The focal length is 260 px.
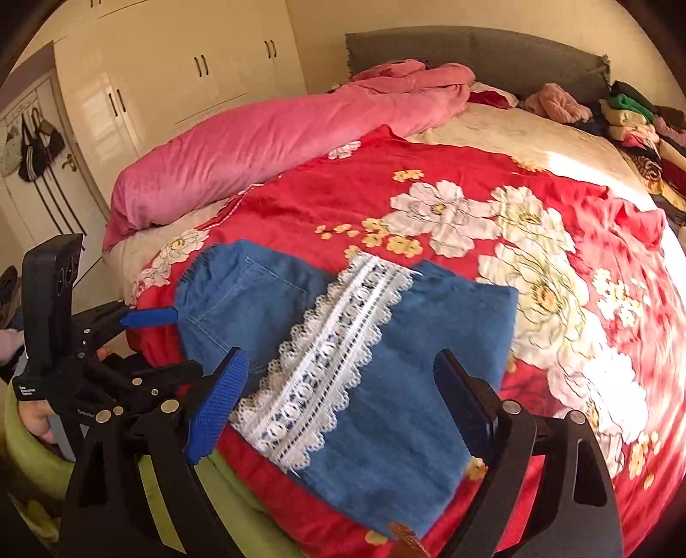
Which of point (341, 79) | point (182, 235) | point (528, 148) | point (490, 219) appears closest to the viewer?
point (490, 219)

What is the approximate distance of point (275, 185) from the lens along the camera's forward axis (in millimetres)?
481

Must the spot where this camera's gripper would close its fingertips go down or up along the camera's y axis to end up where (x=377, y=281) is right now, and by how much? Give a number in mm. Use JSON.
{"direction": "up", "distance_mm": 37}

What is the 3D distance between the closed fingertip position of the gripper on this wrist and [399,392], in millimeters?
81

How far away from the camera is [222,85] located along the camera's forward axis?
5.520 ft

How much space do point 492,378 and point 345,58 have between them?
2.806 m

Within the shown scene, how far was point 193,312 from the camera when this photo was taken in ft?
0.820

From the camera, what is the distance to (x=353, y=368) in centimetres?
19.9

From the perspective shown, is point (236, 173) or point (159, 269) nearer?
point (159, 269)

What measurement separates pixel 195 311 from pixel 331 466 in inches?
8.03

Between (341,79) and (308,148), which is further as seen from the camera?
(341,79)

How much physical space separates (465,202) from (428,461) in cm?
34.3

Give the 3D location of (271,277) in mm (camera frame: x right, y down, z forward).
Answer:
(-77, -5, 289)

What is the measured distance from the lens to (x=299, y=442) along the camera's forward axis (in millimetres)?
169

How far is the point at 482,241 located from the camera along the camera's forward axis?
288mm

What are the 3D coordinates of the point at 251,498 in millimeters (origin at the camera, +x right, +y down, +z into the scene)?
(-87, 212, 182)

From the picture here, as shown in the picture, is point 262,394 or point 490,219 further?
point 490,219

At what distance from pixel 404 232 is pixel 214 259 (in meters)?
0.232

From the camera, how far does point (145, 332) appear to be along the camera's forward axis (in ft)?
0.847

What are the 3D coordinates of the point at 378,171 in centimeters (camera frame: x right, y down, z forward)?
(6.5, -18.9, 41.8)

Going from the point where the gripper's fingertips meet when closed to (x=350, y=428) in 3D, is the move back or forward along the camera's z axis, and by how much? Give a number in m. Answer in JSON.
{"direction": "forward", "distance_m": 0.046}

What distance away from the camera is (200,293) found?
0.263m

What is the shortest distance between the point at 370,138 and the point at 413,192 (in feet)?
1.045

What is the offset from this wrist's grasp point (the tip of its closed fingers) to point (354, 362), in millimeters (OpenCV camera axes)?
(10, 27, 72)

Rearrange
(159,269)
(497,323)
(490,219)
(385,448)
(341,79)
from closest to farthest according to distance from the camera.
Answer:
(385,448)
(497,323)
(490,219)
(159,269)
(341,79)

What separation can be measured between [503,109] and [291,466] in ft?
5.559

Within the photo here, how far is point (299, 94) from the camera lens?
94.11 inches
